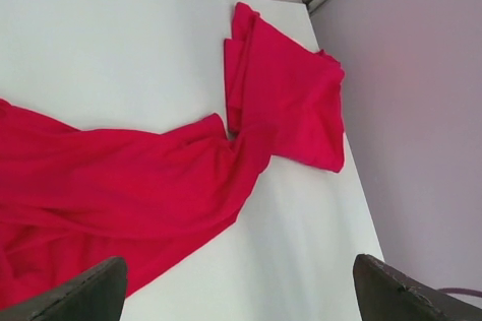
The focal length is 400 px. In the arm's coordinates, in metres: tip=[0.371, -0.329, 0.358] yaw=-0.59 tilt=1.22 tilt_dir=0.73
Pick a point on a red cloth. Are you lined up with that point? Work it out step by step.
Red cloth: at (26, 198)
Going straight down, the gripper lands at: (63, 302)
Error right in the image ~ -0.050 m
Error up in the image ~ 0.104 m
Image right, in the arm's axes = (cos(yaw), sin(yaw)) = (cos(-0.59), sin(-0.59)) = (0.831, -0.556)
Image up, in the arm's axes = (-sin(yaw), cos(yaw)) = (0.556, 0.831)
Move = error right * image right + error up * image up = -0.050 * (0.831, -0.556) + 0.104 * (0.556, 0.831) = (0.016, 0.114) m
Goal = tip + move = (0.371, -0.329) + (0.016, 0.114) = (0.387, -0.215) m
Length of the move = sqrt(0.016**2 + 0.114**2) = 0.115 m
Lined up (within 0.02 m)? 0.115 >= 0.02, so no
